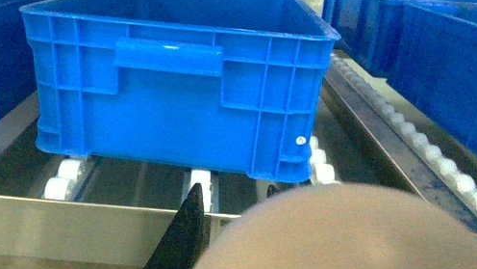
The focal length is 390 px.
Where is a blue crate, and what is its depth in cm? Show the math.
Location: (155, 76)
Opposite edges: (34, 54), (318, 90)
Apparent span = √((318 - 34)² + (90 - 54)²) = 286 px
True span ≈ 29.3 cm
Depth = focal length · true span / apparent span = 390 · 29.3 / 286 = 40.0 cm
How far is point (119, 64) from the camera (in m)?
0.373
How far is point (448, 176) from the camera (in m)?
0.443
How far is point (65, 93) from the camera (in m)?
0.410
